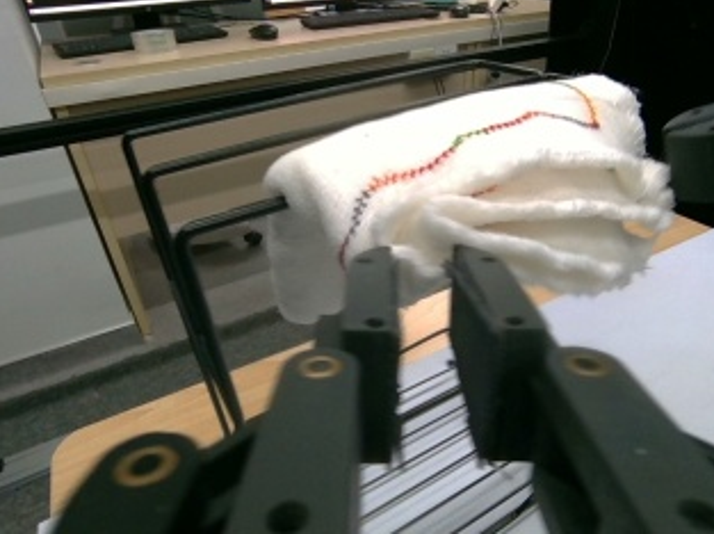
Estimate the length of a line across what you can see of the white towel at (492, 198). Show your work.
Physical span ≈ 13.0 cm
Endpoints: (266, 233), (668, 171)
Span in pixels = sqrt((668 - 266)^2 + (233 - 171)^2) = 407 px
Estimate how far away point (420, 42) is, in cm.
141.5
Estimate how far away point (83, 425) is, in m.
1.186
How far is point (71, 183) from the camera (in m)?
1.146
